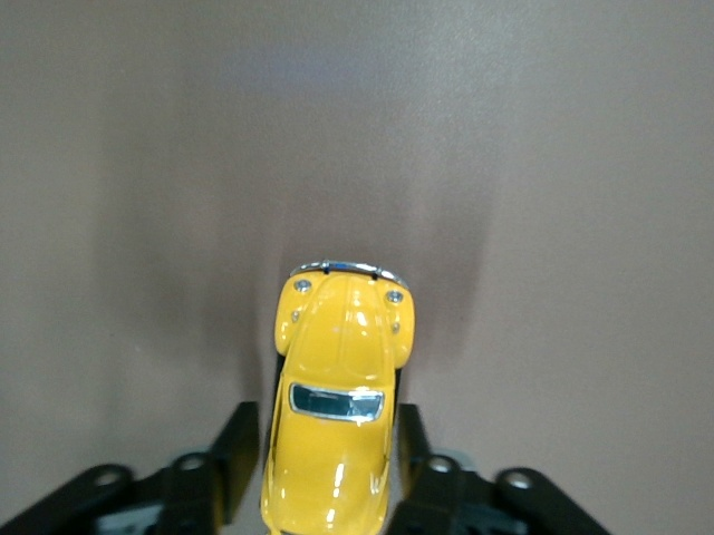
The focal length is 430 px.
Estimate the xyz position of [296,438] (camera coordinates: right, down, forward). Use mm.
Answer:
(-19, 50, 128)

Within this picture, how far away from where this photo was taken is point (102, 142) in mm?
147

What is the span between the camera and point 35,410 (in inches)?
6.25

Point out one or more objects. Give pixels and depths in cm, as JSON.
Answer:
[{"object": "yellow beetle car", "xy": [337, 392], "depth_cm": 12.9}]

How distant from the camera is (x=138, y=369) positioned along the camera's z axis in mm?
158

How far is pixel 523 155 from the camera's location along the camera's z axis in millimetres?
154

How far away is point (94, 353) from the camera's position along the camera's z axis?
0.515 feet

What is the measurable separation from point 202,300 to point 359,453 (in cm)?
7.7

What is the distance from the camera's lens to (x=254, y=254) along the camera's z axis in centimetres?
15.5

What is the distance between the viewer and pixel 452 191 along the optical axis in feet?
0.507

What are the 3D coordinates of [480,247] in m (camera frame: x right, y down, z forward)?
(0.044, -0.008, 0.158)

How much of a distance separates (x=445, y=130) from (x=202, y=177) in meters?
0.087

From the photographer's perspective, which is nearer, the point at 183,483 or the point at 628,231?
the point at 183,483

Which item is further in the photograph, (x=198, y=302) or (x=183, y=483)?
(x=198, y=302)

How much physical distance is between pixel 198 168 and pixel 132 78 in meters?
0.037

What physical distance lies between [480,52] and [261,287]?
0.369ft

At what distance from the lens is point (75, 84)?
0.144 m
